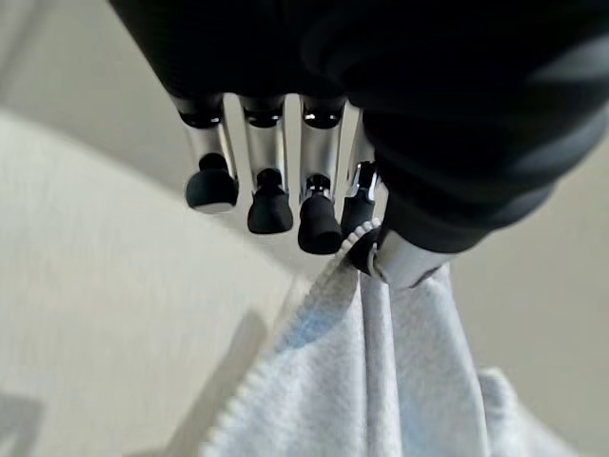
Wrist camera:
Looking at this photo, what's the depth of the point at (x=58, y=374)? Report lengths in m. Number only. 0.243
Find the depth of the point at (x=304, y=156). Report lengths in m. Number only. 0.151
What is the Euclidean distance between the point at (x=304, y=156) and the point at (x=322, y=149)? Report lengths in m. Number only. 0.012
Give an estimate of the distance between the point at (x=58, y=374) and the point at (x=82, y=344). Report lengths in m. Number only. 0.027
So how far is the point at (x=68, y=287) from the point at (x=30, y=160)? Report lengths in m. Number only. 0.106
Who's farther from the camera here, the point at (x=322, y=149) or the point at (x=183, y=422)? point at (x=183, y=422)
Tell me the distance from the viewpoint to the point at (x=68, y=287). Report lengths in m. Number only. 0.253
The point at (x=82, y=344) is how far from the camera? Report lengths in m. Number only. 0.255
